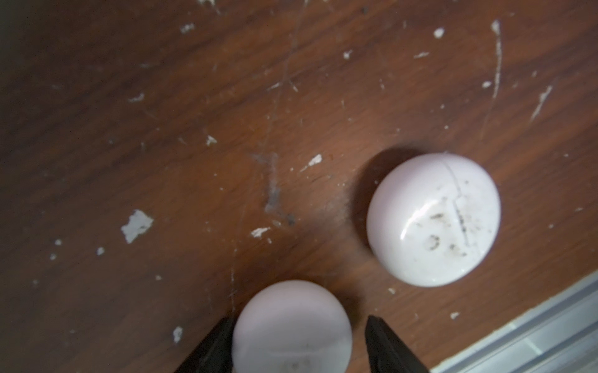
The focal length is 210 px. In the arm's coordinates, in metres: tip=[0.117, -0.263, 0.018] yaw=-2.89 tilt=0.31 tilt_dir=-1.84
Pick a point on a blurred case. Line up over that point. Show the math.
Blurred case: pixel (291, 326)
Where the gripper would land: (299, 318)
Error right in the picture: about -0.005 m
Error up in the picture: about 0.010 m, after correcting for the viewing angle (in raw pixels, the point is below the landing spot)
Picture right, in the arm's axes = (cos(yaw), sin(yaw)) = (cos(-2.89), sin(-2.89)) = (-0.969, -0.249)
Picture up, in the arm's axes = (-sin(yaw), cos(yaw)) = (0.249, -0.969)
Move = error right * picture right + error up * picture up = -0.005 * (-0.969, -0.249) + 0.010 * (0.249, -0.969) = (0.007, -0.008) m
Target = tip + move = (0.117, -0.263) + (0.007, -0.008) = (0.124, -0.271) m
Length of the move = sqrt(0.007^2 + (-0.008)^2) = 0.011 m
Lined up before moving (within 0.02 m)? 0.011 < 0.02, so yes
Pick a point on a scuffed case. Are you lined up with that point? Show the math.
Scuffed case: pixel (433, 219)
Where the gripper would land: (299, 318)
Error right in the picture: about 0.043 m
Error up in the picture: about 0.048 m
Picture right, in the arm's axes = (cos(yaw), sin(yaw)) = (cos(-2.89), sin(-2.89)) = (-0.969, -0.249)
Picture up, in the arm's axes = (-sin(yaw), cos(yaw)) = (0.249, -0.969)
Move = error right * picture right + error up * picture up = 0.043 * (-0.969, -0.249) + 0.048 * (0.249, -0.969) = (-0.030, -0.057) m
Target = tip + move = (0.117, -0.263) + (-0.030, -0.057) = (0.087, -0.320) m
Length of the move = sqrt((-0.030)^2 + (-0.057)^2) = 0.064 m
Lined up (within 0.02 m)? 0.064 >= 0.02, so no
